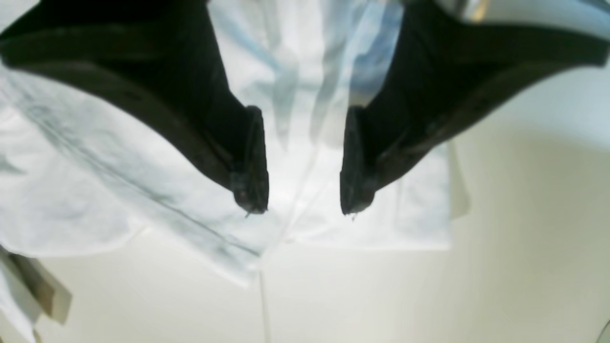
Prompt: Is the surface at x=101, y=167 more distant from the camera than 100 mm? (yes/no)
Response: yes

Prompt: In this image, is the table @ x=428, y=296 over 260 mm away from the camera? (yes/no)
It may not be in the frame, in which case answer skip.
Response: no

